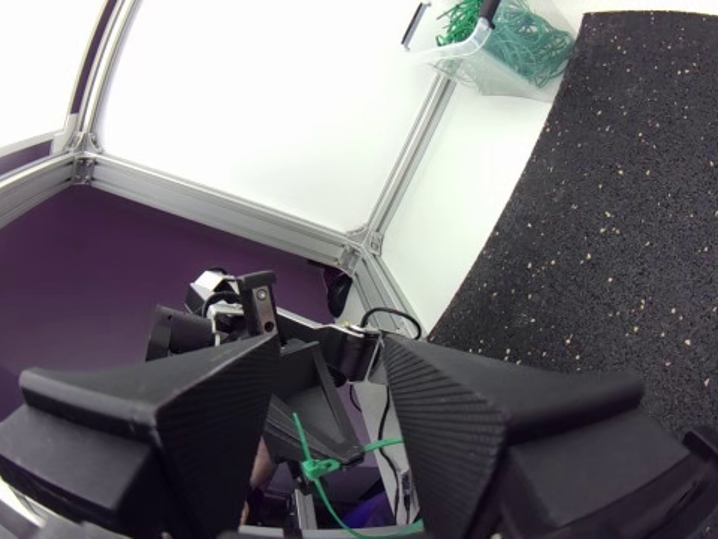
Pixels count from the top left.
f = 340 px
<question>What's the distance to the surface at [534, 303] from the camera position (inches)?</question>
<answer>14.1 inches</answer>
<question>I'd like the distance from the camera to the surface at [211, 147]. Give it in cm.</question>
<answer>67.6 centimetres</answer>
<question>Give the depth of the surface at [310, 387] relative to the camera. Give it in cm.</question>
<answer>19.1 centimetres</answer>
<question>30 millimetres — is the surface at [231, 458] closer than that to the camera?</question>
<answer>no</answer>
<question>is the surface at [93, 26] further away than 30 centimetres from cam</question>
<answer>yes</answer>
